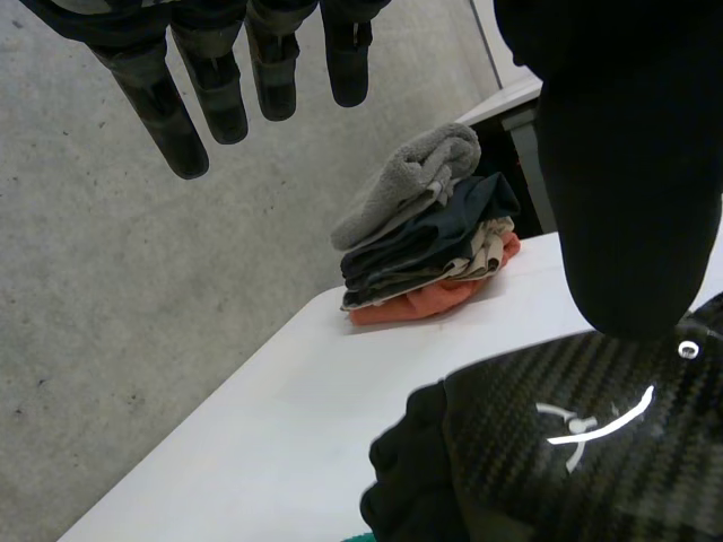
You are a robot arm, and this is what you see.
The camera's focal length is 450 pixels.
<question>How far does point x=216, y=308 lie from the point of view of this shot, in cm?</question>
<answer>Roughly 76.7 centimeters</answer>
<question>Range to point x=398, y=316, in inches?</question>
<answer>Roughly 24.5 inches</answer>
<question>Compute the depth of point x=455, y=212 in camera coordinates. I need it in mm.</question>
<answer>Roughly 526 millimeters</answer>
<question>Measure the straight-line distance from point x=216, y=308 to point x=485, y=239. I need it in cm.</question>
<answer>Roughly 47.1 centimeters</answer>
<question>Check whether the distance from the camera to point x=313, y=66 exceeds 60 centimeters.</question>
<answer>Yep</answer>
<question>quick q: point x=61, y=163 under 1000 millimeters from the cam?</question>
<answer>Yep</answer>
